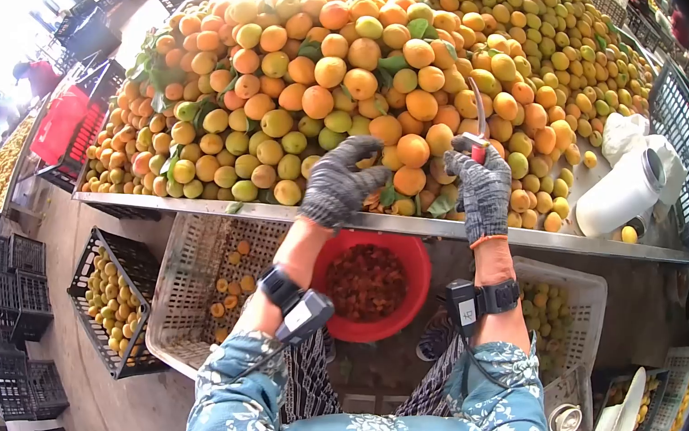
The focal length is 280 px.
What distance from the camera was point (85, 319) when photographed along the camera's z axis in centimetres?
62.2

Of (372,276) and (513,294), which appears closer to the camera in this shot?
(513,294)

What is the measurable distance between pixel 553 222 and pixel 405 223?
1.007ft

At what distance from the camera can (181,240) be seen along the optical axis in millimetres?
688

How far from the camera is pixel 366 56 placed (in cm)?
38.4

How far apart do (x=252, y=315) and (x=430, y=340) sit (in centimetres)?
50.4

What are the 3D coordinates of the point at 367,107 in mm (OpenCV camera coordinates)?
(40, -174, 429)

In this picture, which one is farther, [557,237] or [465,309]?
[557,237]

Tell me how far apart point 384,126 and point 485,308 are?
0.991ft

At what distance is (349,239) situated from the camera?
0.864 m

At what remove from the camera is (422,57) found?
0.368 meters

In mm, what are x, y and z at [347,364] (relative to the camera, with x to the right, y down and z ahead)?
(20, 453, 770)

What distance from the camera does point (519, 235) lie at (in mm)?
397

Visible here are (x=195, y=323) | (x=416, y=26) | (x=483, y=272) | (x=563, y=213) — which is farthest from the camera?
(x=195, y=323)

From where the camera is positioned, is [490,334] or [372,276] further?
[372,276]

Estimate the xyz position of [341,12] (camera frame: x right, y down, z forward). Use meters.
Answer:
(0.006, -0.340, 0.381)

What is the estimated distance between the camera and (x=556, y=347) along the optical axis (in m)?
0.553

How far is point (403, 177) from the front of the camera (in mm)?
423

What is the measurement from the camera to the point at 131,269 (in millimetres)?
726

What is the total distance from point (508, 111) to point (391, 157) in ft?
0.740

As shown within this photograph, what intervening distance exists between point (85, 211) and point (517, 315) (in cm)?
187.2

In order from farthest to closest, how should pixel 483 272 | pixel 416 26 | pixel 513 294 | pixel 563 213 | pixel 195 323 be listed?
pixel 195 323, pixel 563 213, pixel 416 26, pixel 483 272, pixel 513 294

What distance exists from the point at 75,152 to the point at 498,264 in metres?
1.116
